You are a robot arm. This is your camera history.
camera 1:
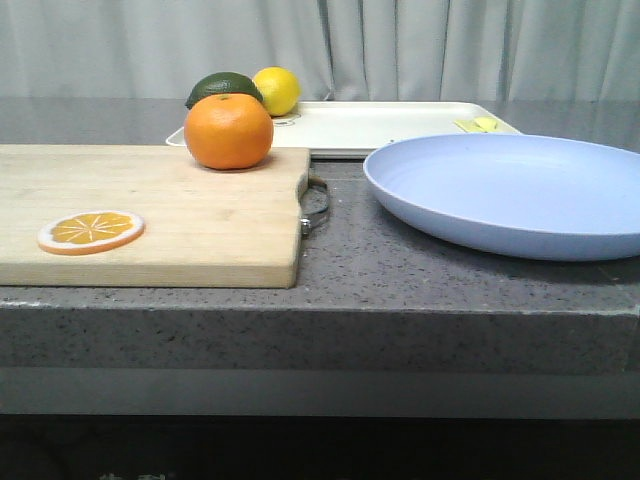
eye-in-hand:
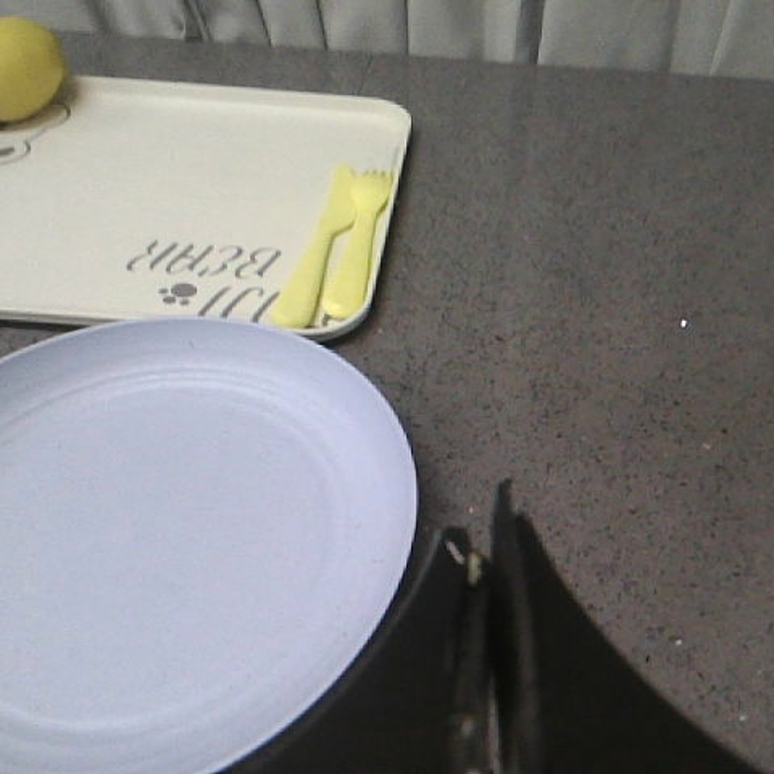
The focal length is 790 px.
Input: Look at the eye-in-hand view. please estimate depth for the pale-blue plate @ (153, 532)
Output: I'd say 34.0 centimeters.
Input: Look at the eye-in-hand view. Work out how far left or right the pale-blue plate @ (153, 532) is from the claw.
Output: 14.0 centimeters left to line up with the pale-blue plate @ (153, 532).
